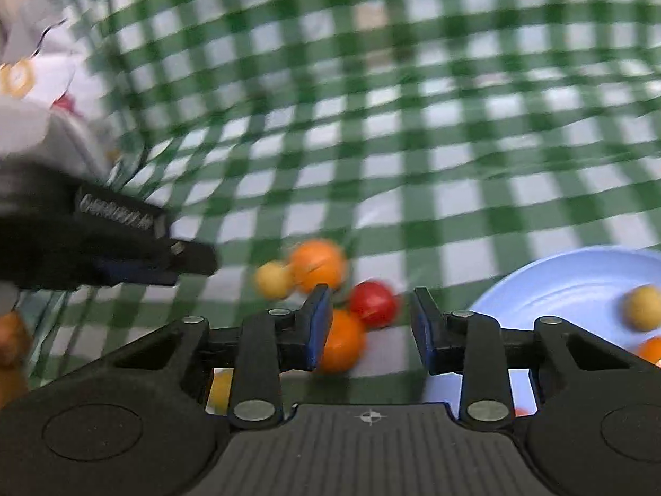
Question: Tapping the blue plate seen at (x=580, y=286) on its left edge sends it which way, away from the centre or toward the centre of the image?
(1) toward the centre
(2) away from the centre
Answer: 2

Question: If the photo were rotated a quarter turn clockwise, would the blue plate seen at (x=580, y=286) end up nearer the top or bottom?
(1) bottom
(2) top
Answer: 1

